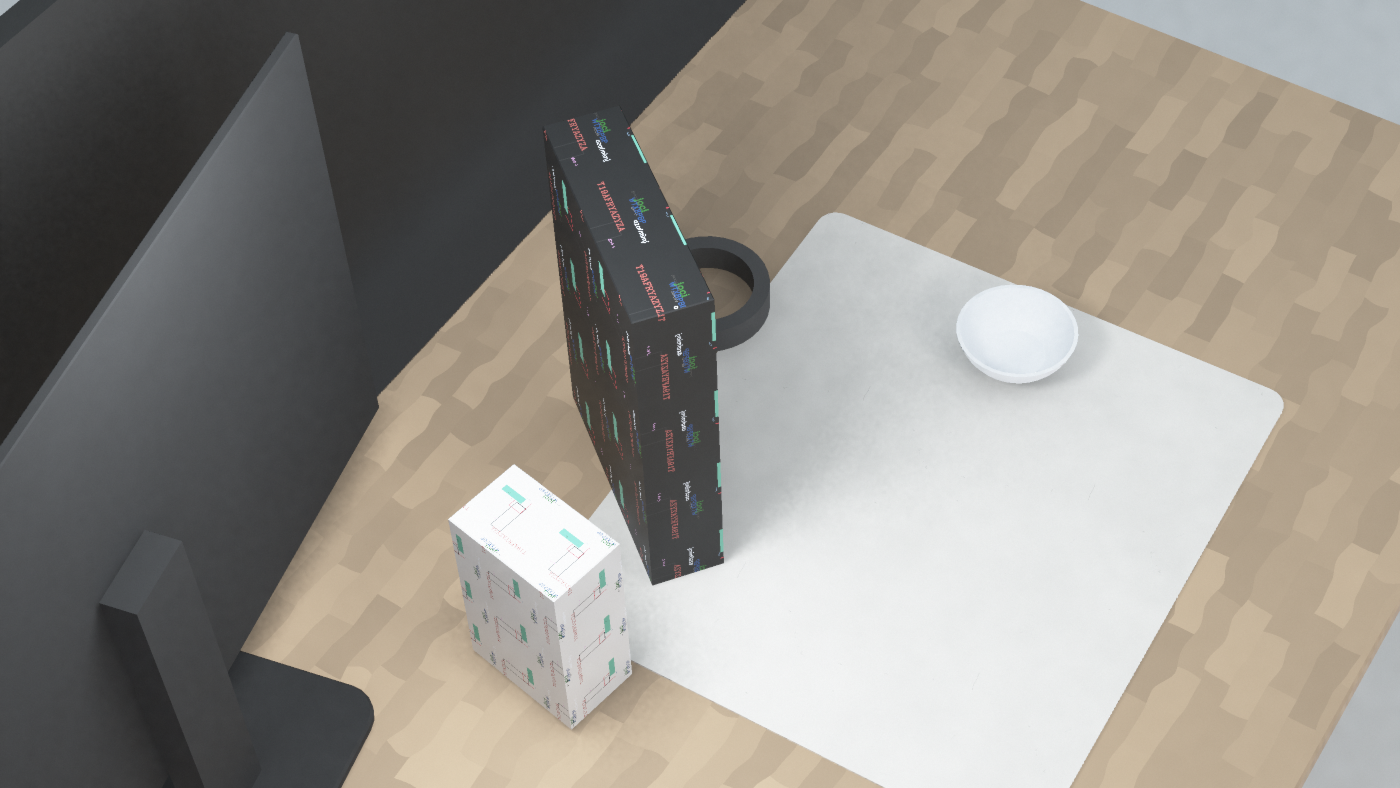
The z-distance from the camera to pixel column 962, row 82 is 2.0 metres.
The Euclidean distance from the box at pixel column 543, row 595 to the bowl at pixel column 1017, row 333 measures 0.5 metres.
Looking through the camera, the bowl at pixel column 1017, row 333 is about 1.8 metres away.
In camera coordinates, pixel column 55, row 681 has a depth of 1.3 metres.
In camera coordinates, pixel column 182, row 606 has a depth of 1.4 metres.
